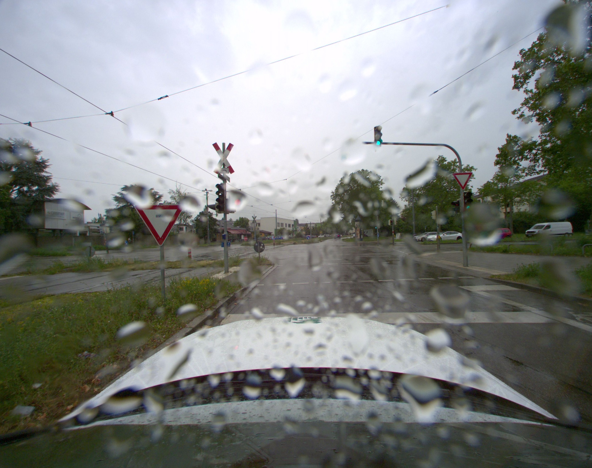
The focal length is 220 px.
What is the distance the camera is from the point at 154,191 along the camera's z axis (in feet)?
223

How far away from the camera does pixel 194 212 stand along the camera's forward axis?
50.5 meters

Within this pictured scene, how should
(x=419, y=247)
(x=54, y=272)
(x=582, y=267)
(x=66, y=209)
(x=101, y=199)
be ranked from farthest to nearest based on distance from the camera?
(x=66, y=209) > (x=419, y=247) > (x=54, y=272) > (x=582, y=267) > (x=101, y=199)

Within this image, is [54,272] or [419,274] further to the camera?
[54,272]

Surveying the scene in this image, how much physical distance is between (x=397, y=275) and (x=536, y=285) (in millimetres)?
3375

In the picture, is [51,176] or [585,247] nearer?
[585,247]

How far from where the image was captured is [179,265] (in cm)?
1183

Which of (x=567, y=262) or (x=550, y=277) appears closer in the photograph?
(x=550, y=277)

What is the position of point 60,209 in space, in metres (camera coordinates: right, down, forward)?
(-45.27, -4.32, 41.81)

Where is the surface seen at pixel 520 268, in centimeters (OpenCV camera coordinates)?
(680, 108, 684)

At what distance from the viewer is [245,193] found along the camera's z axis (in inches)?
366

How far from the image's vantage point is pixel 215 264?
10.9 metres

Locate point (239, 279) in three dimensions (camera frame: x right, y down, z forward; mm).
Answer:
(-1878, 1410, 6800)

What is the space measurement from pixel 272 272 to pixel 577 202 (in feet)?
206

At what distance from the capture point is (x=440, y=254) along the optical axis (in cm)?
1376

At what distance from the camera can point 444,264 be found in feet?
32.6

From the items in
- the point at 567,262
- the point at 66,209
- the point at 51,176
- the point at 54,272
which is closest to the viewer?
the point at 567,262

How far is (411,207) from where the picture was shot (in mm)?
43874

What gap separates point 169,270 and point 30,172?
150 feet

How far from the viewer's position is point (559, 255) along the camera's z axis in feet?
33.4

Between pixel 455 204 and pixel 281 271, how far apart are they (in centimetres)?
4212

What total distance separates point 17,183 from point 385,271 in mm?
56951

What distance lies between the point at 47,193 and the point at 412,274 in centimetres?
5647
